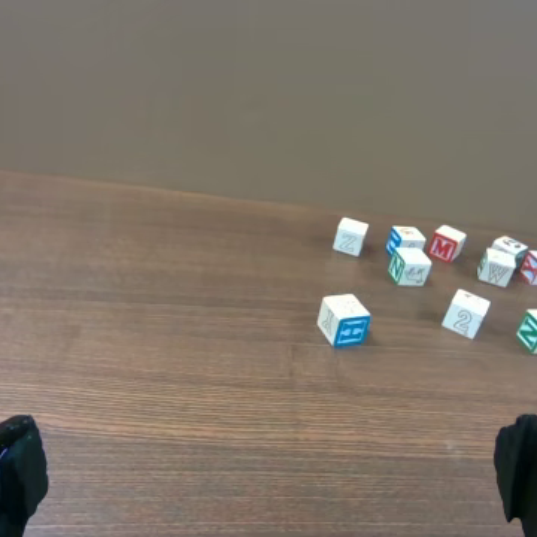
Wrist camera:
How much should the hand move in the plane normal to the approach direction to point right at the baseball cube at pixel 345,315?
Right: 53 millimetres and down: 132 millimetres.
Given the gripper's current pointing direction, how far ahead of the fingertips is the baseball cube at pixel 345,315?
262 millimetres.
